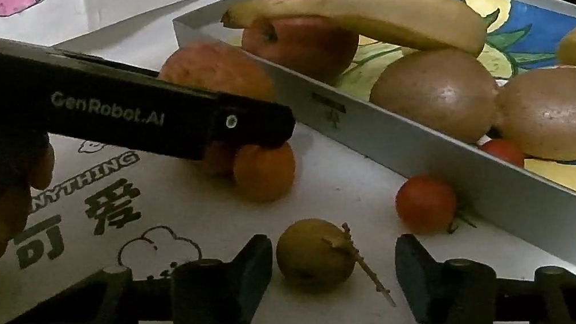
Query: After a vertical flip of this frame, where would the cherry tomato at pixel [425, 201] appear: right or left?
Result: right
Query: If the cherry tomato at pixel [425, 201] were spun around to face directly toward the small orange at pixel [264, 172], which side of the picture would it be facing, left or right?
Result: left
